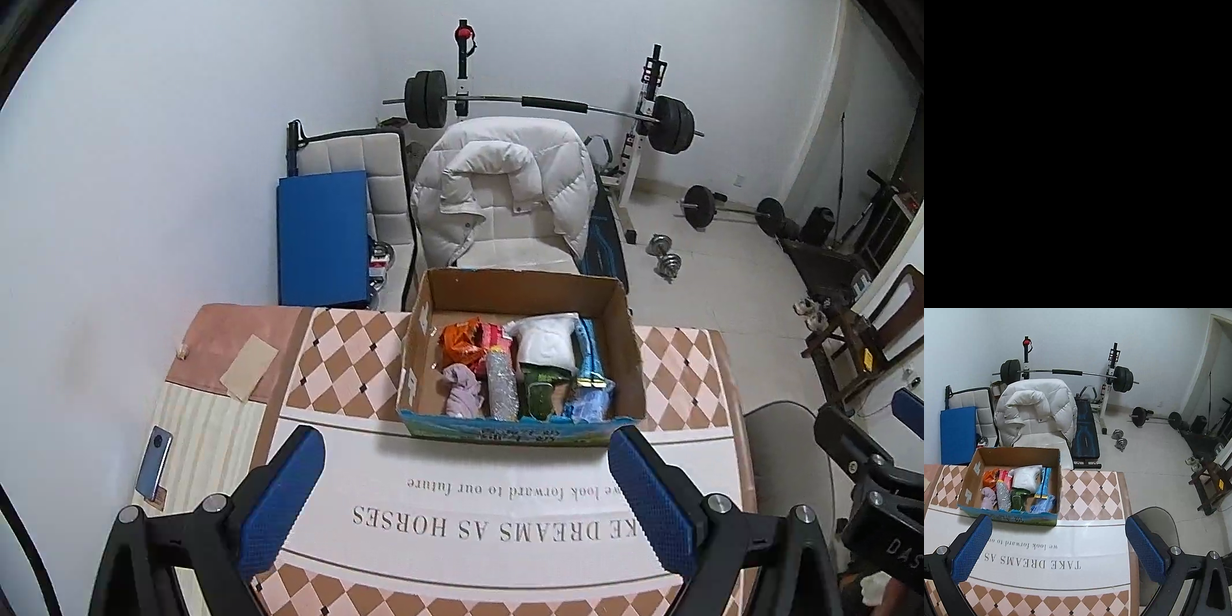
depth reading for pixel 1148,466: 1660 mm
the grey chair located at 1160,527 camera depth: 442 mm
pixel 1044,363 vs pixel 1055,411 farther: Pixel 1044,363
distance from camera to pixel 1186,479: 1648 mm
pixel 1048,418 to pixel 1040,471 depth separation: 527 mm
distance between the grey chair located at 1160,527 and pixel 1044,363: 1961 mm
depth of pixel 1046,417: 1071 mm
